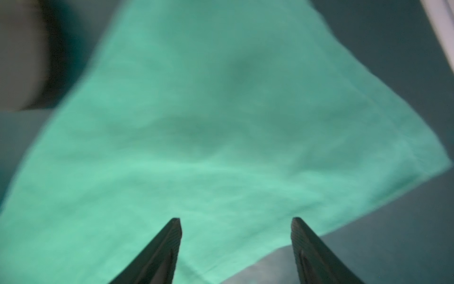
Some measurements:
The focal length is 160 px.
**Question:** how far away is the cloth seen at column 224, row 122 from the camera in this shot
Measure in mm. A rough figure will do.
**Answer:** around 136 millimetres

**Question:** In the wrist view, how should the gripper be shifted to sit in line with the cloth seen at column 224, row 122, in mm? A rough figure will do.
**Answer:** left by 4 millimetres, up by 39 millimetres

